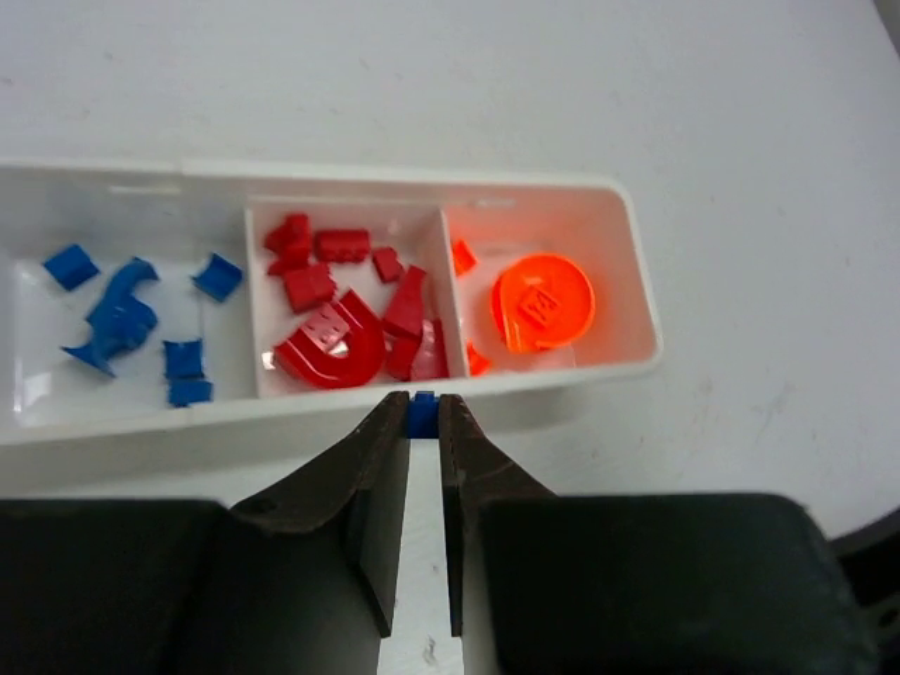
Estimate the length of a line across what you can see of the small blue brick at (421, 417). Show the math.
Actual size ≈ 1.3 cm
Opposite edges: (421, 391), (421, 439)
Size in pixels = 439 - 391 = 48 px
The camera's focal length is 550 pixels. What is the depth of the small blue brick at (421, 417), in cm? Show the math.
Depth = focal length × actual size / size in pixels = 550 × 1.3 / 48 = 14.9 cm
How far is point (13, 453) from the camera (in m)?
0.215
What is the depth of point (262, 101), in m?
0.285
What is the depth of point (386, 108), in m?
0.308
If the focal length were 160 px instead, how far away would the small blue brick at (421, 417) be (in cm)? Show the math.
Depth = focal length × actual size / size in pixels = 160 × 1.3 / 48 = 4.3 cm
